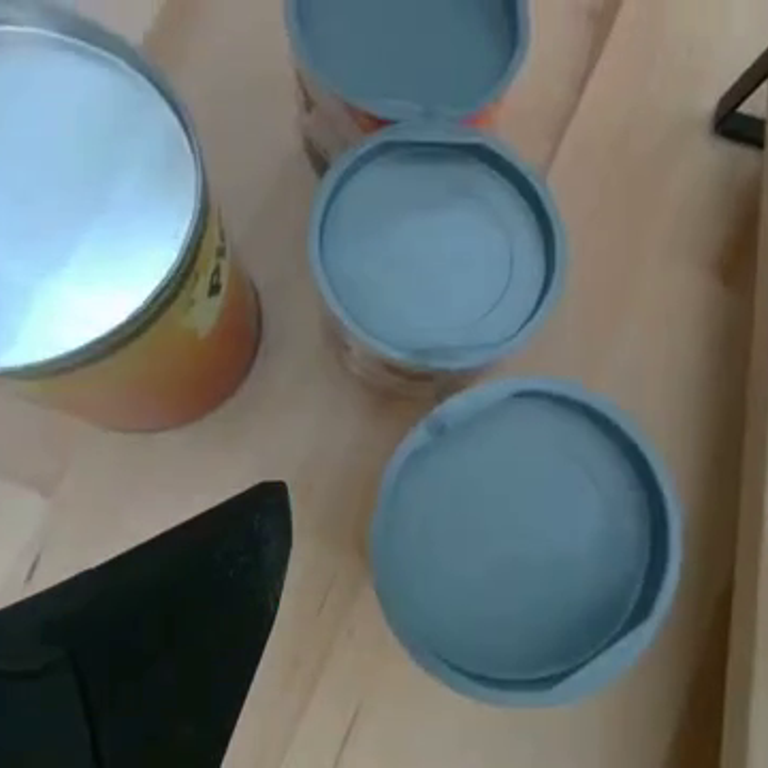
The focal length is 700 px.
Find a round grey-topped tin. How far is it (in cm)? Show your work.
Position in the image: (523, 530)
Opposite edges: (525, 380), (525, 705)
Size in the image = 705 − 380 = 325 px
Physical size ≈ 6.4 cm
Depth = focal length × physical size ÷ size in the image = 700 × 6.4 ÷ 325 = 13.8 cm
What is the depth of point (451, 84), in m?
0.19
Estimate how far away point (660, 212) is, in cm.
25.0
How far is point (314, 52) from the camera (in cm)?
17.9
